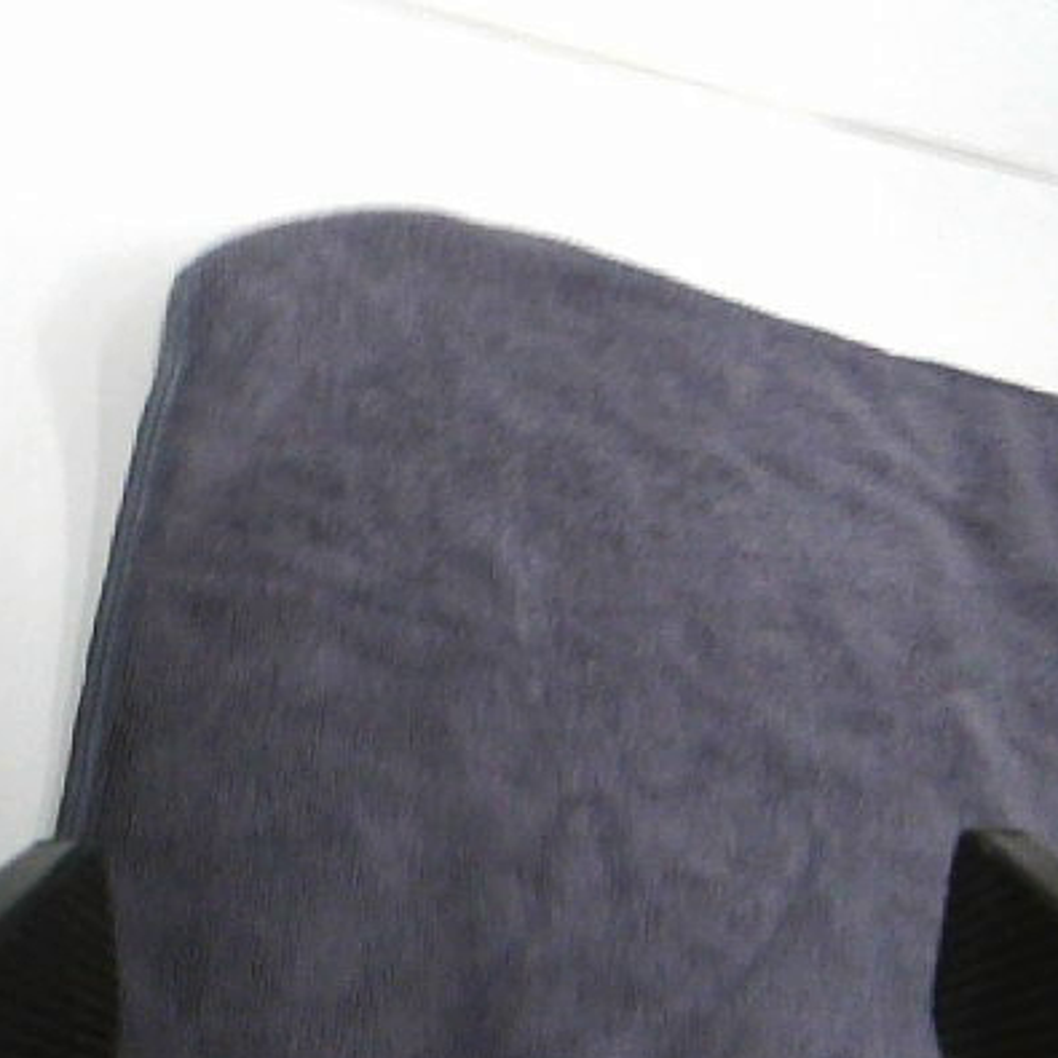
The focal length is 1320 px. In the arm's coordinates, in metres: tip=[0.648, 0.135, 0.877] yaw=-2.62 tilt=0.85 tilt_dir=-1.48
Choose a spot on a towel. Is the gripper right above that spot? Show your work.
Towel: pixel (665, 748)
Going straight down, the gripper lands at: (156, 1028)
Error right in the image ~ 0.117 m
Error up in the image ~ 0.069 m
Image right, in the arm's axes = (cos(yaw), sin(yaw)) = (cos(-2.62), sin(-2.62)) = (-0.867, -0.498)
Image up, in the arm's axes = (-sin(yaw), cos(yaw)) = (0.498, -0.867)
Move = error right * image right + error up * image up = 0.117 * (-0.867, -0.498) + 0.069 * (0.498, -0.867) = (-0.067, -0.118) m
Goal = tip + move = (0.648, 0.135) + (-0.067, -0.118) = (0.581, 0.017) m
Length of the move = sqrt((-0.067)**2 + (-0.118)**2) = 0.136 m
Lined up (within 0.02 m)? 0.136 >= 0.02, so no
